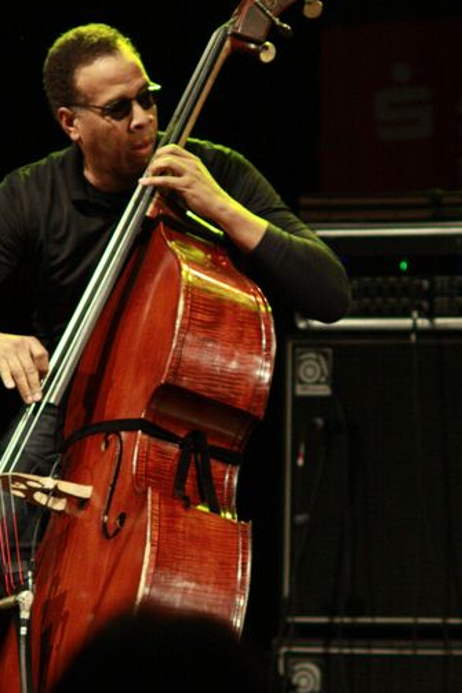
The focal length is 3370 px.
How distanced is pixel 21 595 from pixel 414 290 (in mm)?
3046

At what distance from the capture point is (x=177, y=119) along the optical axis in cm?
686

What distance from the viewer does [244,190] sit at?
7.26 meters

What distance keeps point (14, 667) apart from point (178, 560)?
51cm

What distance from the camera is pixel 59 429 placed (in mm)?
6852

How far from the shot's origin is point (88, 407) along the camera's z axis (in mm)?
6491

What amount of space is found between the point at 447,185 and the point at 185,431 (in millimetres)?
5907

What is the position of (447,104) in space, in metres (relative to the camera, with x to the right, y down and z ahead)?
(0.77, -0.86, 12.03)

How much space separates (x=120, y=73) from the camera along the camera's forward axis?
721cm

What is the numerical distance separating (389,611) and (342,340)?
762 millimetres

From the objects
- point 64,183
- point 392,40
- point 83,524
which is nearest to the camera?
point 83,524

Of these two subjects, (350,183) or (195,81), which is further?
(350,183)

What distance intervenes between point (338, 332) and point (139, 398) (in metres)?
2.89

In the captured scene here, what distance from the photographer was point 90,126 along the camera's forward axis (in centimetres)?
724

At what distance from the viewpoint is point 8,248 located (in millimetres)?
7408

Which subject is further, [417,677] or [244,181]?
[417,677]

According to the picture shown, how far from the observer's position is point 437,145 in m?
12.1

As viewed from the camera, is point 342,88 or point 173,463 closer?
point 173,463

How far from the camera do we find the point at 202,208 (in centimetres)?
665

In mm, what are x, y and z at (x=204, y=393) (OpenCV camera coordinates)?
(-49, 88, 6320)

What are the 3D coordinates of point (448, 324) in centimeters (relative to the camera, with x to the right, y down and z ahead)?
(58, -6, 895)

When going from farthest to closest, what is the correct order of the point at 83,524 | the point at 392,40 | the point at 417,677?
the point at 392,40 → the point at 417,677 → the point at 83,524

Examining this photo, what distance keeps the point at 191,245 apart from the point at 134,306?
19 cm
